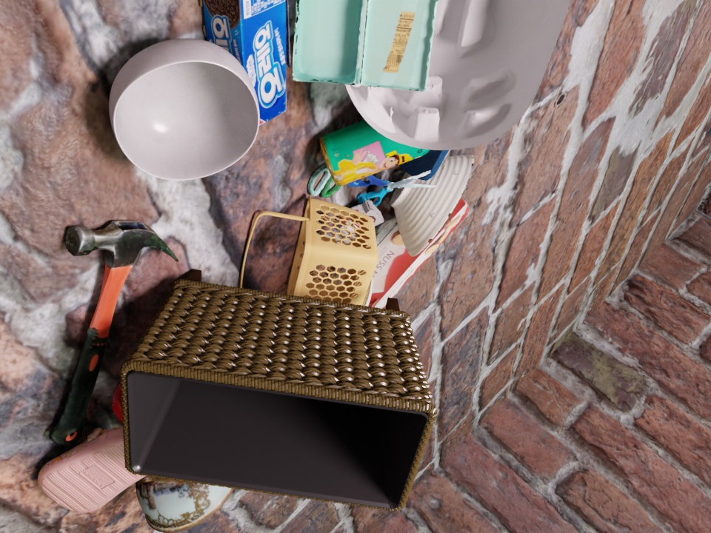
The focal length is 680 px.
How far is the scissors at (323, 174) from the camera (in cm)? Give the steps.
Edges: (339, 129), (323, 198)
True size parallel to the image plane ≈ 9.3 cm
Size in pixels = √((339 − 323)² + (198 − 129)²) = 71 px
Distance from the camera = focal length × true size ÷ size in pixels = 680 × 9.3 ÷ 71 = 89.1 cm
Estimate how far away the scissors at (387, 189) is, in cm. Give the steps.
Edges: (358, 194), (429, 174)
True size parallel to the image plane ≈ 10.4 cm
Size in pixels = √((429 − 358)² + (194 − 174)²) = 74 px
Distance from the camera = focal length × true size ÷ size in pixels = 680 × 10.4 ÷ 74 = 95.6 cm
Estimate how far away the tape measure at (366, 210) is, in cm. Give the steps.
Edges: (358, 204), (382, 223)
True size parallel to the image plane ≈ 4.6 cm
Size in pixels = √((382 − 358)² + (223 − 204)²) = 31 px
Distance from the camera = focal length × true size ÷ size in pixels = 680 × 4.6 ÷ 31 = 100.9 cm
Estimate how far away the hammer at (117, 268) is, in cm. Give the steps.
Edges: (161, 237), (46, 436)
True size parallel to the image plane ≈ 26.6 cm
Size in pixels = √((161 − 46)² + (436 − 237)²) = 230 px
Distance from the camera = focal length × true size ÷ size in pixels = 680 × 26.6 ÷ 230 = 78.6 cm
